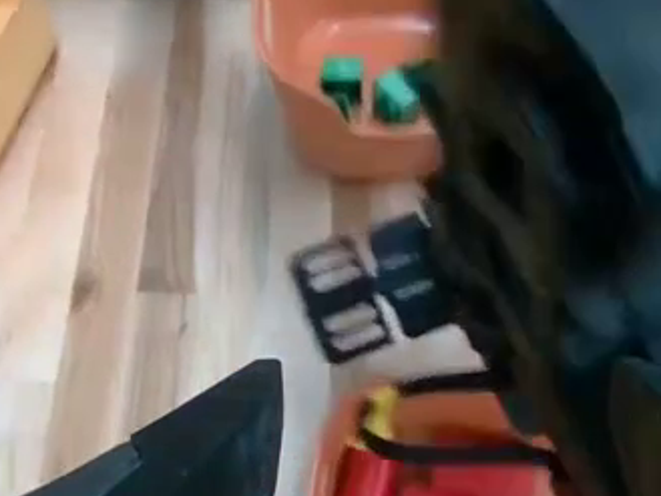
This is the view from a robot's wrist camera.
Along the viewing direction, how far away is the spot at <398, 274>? 28.9 cm
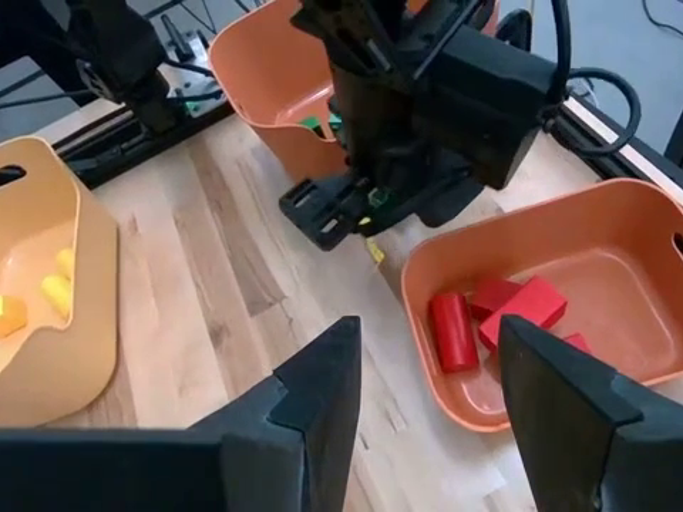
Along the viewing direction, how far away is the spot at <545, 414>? 7.8 cm
